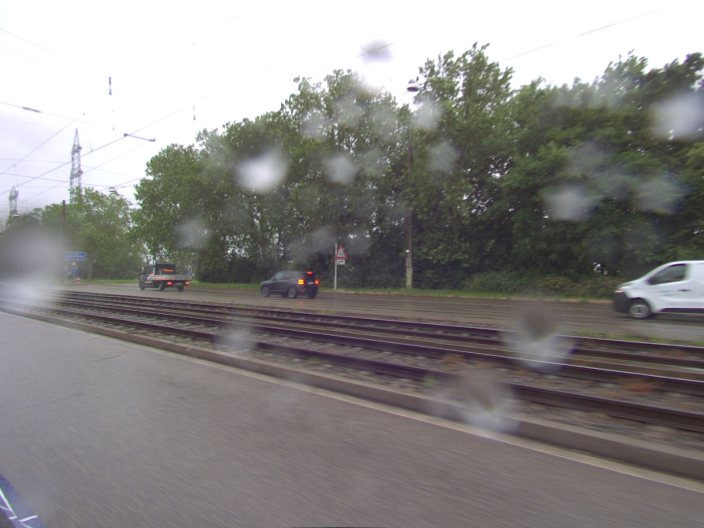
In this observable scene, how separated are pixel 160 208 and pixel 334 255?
2913cm

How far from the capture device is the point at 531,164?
70.0 feet

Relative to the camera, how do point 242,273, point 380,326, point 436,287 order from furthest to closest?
point 242,273 > point 436,287 > point 380,326

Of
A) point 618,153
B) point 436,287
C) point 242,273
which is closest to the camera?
point 618,153

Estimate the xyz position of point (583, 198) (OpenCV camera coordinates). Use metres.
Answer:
(11.01, -3.05, 21.18)

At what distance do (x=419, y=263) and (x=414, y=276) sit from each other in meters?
0.95

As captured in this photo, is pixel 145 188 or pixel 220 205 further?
pixel 145 188

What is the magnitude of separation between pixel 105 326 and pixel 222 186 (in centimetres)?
3143

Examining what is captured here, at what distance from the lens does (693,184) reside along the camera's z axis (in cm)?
1969

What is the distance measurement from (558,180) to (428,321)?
15.7 meters

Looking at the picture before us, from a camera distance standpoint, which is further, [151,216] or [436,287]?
[151,216]

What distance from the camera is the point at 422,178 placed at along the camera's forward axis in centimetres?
2608

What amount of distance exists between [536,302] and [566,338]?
485 inches

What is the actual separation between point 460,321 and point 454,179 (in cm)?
1559

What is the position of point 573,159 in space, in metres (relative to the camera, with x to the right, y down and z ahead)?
(10.58, -4.90, 21.31)

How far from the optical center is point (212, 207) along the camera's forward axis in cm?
4093

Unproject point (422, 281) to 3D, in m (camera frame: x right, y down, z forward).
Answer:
(4.88, 1.18, 30.59)

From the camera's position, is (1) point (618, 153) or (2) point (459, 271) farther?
(2) point (459, 271)

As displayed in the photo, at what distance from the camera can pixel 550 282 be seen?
77.8 feet

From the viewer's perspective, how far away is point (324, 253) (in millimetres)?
39581

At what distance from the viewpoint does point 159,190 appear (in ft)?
164

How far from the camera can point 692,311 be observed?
13.8 metres

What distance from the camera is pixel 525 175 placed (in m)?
21.6
